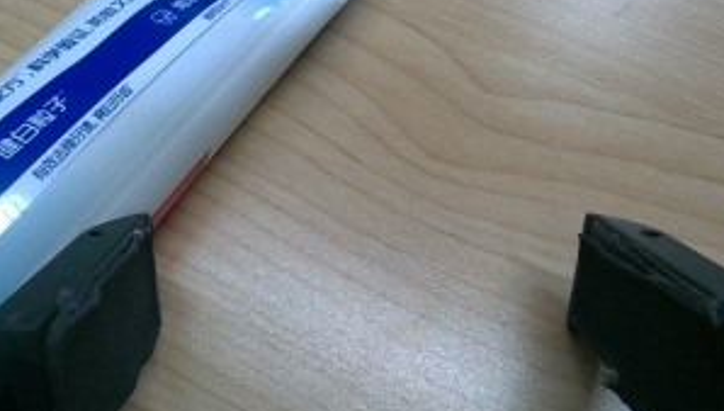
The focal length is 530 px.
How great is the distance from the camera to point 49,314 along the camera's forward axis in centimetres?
5.6

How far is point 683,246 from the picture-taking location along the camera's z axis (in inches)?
3.10

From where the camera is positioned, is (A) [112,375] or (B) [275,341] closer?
(A) [112,375]

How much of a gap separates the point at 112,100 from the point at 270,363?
5.7 centimetres

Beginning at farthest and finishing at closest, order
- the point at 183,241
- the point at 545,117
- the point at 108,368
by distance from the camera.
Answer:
the point at 545,117, the point at 183,241, the point at 108,368

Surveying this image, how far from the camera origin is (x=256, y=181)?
11.8 cm

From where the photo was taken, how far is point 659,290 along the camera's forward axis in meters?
0.072

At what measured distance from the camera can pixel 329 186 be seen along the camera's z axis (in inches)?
4.67

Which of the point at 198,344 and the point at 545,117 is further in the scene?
the point at 545,117

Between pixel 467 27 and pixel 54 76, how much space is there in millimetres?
103

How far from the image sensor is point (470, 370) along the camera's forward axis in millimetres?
101

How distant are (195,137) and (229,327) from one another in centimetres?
3.8

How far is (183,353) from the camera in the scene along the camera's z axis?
98 mm

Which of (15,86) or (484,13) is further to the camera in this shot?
(484,13)

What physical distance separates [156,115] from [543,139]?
8.7 centimetres

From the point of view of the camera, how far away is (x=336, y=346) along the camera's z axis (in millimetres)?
102

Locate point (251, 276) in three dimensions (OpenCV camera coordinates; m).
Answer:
(-0.023, 0.015, 0.107)

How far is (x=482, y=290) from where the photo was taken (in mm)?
109

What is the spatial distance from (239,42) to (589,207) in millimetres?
84

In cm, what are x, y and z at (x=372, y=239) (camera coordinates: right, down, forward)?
(0.2, 0.7, 11.3)

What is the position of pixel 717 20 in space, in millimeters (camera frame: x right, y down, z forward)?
(96, -50, 153)

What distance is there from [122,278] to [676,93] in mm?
136

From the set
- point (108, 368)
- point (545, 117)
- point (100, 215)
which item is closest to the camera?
point (108, 368)
